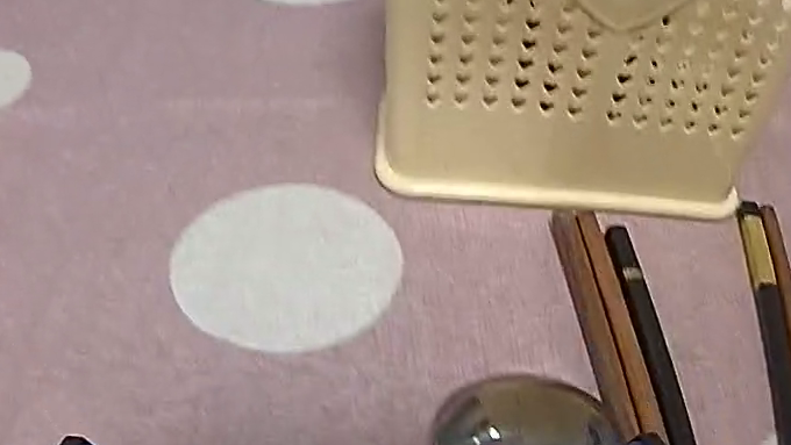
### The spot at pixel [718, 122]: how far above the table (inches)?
1.6 inches.

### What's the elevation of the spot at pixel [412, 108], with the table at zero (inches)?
1.3 inches.

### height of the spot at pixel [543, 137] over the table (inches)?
1.1 inches.

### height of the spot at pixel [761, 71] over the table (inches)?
2.4 inches.

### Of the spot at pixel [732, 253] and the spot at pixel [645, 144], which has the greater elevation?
The spot at pixel [645, 144].

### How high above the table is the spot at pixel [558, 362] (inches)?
0.0 inches.

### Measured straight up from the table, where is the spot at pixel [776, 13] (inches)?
3.3 inches.

